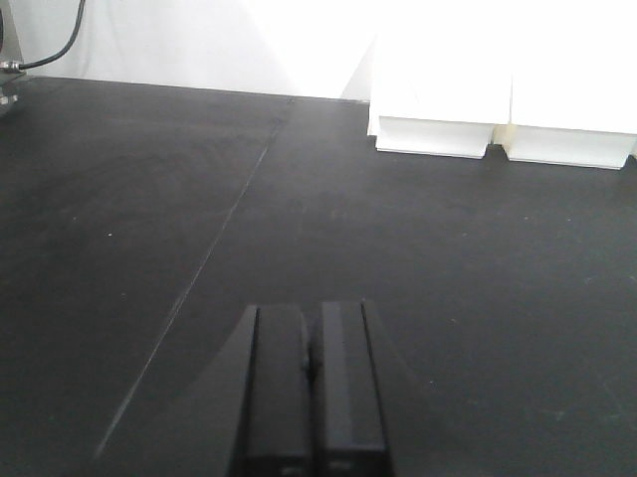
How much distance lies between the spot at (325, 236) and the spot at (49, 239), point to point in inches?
That's roughly 9 in.
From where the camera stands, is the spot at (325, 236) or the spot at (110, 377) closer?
It looks like the spot at (110, 377) is nearer.
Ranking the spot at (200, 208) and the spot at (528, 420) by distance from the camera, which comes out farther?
The spot at (200, 208) is the more distant one.
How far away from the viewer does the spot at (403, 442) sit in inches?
Depth: 3 in.
